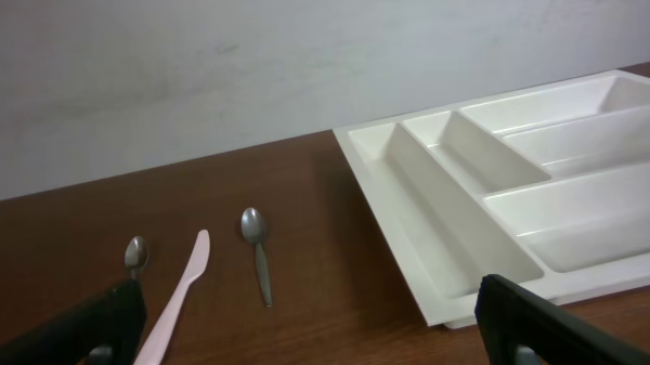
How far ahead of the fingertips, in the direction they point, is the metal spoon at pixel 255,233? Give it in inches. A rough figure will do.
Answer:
~10 inches
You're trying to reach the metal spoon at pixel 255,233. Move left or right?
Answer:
Left
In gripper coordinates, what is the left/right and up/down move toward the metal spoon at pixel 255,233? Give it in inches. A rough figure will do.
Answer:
Left: 3 inches, then down: 6 inches
